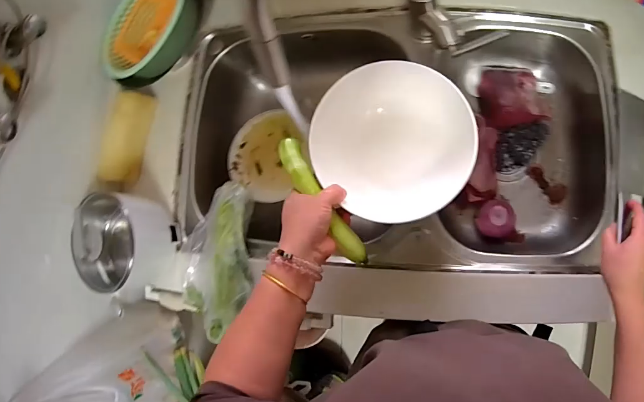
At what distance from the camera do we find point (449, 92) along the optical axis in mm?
454

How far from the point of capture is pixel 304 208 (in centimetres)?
44.1

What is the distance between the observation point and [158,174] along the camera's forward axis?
0.679 meters

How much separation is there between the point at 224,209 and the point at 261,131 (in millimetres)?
208

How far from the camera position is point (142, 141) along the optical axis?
26.80 inches

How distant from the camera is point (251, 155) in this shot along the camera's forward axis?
2.520ft

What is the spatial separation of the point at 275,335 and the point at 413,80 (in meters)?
0.351

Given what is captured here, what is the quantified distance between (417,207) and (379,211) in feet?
0.150

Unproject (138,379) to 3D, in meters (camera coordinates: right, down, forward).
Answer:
(-0.365, 0.337, 0.623)

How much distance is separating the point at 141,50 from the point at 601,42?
32.91 inches

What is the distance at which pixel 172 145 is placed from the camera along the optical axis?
689 mm

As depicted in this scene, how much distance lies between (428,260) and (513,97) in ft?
1.057

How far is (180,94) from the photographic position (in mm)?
696

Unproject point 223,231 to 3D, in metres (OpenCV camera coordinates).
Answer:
(-0.162, 0.049, 0.618)

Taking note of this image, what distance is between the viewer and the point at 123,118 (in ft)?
2.125

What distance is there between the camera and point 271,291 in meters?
0.406

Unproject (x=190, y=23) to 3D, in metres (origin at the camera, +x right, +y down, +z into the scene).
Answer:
(-0.239, -0.307, 0.596)
